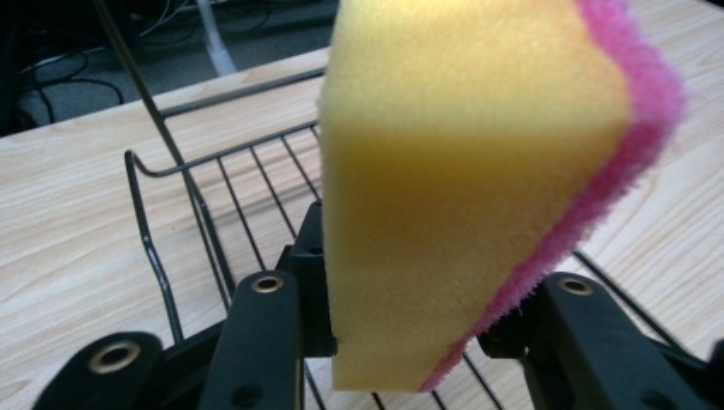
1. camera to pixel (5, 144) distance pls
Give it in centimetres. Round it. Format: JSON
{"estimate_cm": 24}
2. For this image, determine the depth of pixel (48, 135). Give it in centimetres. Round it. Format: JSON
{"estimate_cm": 25}
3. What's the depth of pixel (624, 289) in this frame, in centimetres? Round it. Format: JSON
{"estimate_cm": 19}
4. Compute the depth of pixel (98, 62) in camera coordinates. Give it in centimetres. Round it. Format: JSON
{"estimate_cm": 145}
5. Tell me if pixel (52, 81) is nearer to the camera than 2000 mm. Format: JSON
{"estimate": true}
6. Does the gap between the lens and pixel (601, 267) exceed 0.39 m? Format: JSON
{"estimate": false}
